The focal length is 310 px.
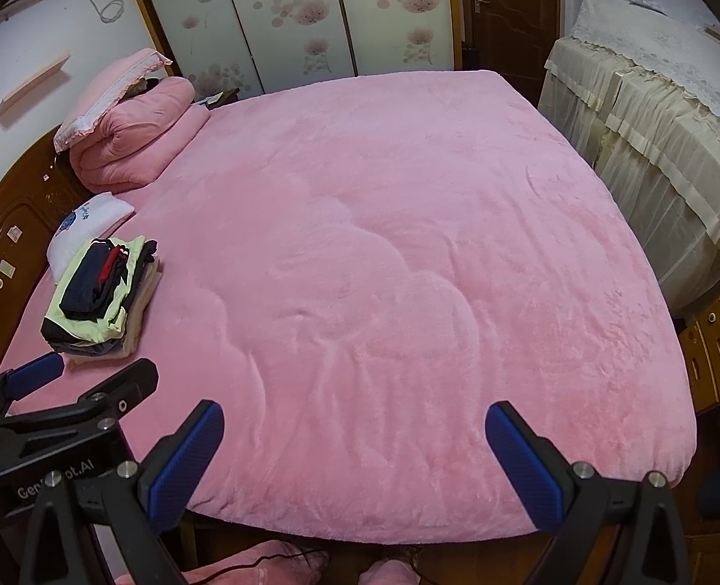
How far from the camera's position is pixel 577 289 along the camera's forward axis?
436 millimetres

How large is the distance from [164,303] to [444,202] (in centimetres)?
60.5

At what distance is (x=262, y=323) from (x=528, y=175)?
655mm

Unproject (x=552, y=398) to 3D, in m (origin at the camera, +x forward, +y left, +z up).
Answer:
(0.354, -0.269, -0.142)

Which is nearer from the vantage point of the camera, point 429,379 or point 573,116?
point 429,379

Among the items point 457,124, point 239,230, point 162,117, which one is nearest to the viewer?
point 239,230

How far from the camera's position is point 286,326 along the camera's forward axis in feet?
1.542

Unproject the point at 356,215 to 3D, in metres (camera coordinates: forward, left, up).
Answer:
(0.612, 0.006, 0.155)

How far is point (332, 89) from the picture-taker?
1150 mm

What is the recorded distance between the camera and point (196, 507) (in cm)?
32.4

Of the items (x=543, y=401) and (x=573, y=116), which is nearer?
(x=543, y=401)

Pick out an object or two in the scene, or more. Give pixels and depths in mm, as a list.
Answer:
- bed (430, 267): 508 mm

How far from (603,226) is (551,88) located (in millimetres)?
1474

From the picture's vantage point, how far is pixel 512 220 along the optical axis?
1.779ft

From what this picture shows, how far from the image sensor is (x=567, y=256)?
474mm

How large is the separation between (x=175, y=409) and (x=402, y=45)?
2134mm

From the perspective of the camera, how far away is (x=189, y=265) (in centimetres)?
60.7

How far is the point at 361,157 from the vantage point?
74.8 centimetres
